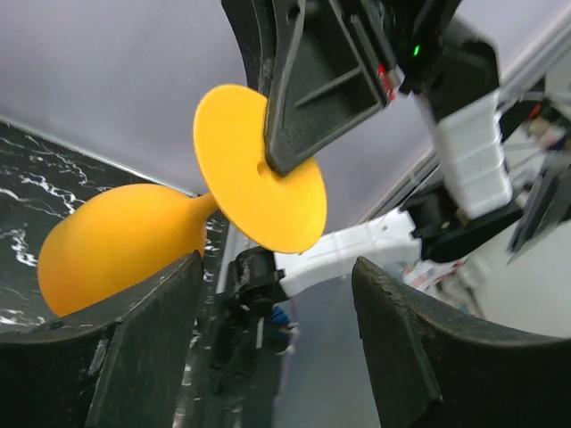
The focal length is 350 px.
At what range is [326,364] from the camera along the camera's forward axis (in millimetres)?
599

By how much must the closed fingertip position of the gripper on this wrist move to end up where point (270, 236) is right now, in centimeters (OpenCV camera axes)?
(-0.1, -1.1, -1.9)

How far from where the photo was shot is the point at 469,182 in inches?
15.08

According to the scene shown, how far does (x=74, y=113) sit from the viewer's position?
2.109 ft

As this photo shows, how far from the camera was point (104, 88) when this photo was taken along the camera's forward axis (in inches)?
23.92

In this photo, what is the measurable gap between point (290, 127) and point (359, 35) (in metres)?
0.071

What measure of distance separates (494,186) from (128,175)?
60.3 cm

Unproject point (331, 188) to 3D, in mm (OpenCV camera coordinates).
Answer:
(114, -60, 761)

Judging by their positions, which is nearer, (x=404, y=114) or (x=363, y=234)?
(x=363, y=234)

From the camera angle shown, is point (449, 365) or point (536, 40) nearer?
point (449, 365)

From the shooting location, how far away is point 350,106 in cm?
18.8

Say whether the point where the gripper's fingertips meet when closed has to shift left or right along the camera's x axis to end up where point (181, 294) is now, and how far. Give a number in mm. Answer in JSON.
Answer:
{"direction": "left", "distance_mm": 32}

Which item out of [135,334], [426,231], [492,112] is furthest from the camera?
[426,231]

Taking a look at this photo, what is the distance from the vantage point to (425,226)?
0.450 m

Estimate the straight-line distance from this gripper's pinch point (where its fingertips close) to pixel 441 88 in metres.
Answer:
0.214

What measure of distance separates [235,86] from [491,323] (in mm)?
118

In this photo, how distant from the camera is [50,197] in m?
0.557

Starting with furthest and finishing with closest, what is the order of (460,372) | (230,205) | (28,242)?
(28,242) > (230,205) > (460,372)

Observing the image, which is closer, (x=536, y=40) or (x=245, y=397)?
(x=245, y=397)

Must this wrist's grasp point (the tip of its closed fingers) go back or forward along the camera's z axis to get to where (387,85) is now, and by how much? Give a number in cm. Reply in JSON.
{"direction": "forward", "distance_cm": 3.7}

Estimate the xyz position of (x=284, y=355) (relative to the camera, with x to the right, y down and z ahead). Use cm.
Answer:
(0.8, 22.7, 57.1)

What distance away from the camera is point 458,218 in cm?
43.3

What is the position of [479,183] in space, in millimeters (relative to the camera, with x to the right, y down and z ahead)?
(223, -37, 385)

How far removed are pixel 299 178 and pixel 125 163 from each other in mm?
619

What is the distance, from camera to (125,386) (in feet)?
0.253

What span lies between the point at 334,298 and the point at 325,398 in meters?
0.204

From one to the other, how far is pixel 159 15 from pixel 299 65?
0.465 meters
